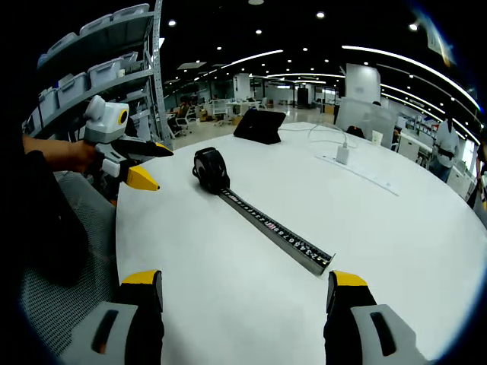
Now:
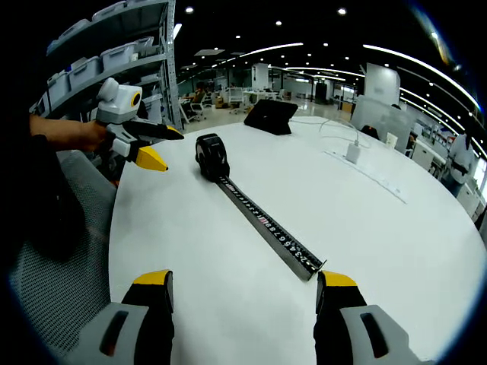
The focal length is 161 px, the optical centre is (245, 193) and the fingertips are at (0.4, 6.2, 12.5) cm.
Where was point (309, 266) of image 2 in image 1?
[320, 261]
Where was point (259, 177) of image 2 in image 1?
[258, 186]
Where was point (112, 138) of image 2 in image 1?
[101, 158]
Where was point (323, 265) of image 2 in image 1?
[332, 259]
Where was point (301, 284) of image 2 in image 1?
[315, 279]
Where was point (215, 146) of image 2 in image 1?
[215, 159]
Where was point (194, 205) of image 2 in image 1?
[197, 219]
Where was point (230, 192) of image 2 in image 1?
[234, 203]
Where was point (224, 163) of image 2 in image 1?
[224, 175]
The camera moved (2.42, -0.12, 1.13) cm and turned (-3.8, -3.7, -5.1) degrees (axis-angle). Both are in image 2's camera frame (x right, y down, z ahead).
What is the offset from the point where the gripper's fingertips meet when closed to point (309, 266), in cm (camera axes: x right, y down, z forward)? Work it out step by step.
In image 1: (320, 261)
Lens distortion: too large to triangulate
Depth by eye: about 15.9 cm
Right of the camera: about 7.3 cm
Down from the camera: about 8.2 cm
Offset = (right, down, depth) - fingertips = (7.3, 8.2, 15.9) - (0.4, 6.2, 12.5) = (6.9, 2.0, 3.4) cm
Between the fingers? no
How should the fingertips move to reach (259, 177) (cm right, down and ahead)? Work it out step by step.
In image 1: (258, 186)
Lens distortion: small
Corrected for the turn = (258, 186) rotated by (3.8, 3.7, 5.1) degrees = (270, 177)
Parallax in x = 270 - 259 = 11 px
Pixels from centre = 270 - 245 = 25 px
Depth = (focal length * move right - pixels from centre * move ahead) / parallax = (161 * 2.42 - 25 * 1.13) / 11 = (389.62 - 28.25) / 11 = 361.37 / 11 = 32.9 cm
Right of the camera = (x - centre x) * depth / focal length = (259 - 245) * 32.9 / 161 = 2.9 cm
Down from the camera = (y - centre y) * depth / focal length = (177 - 193) * 32.9 / 161 = -3.3 cm
Offset = (right, down, depth) - fingertips = (2.9, -3.3, 32.9) - (0.4, 6.2, 12.5) = (2.5, -9.5, 20.4) cm
Between the fingers? no
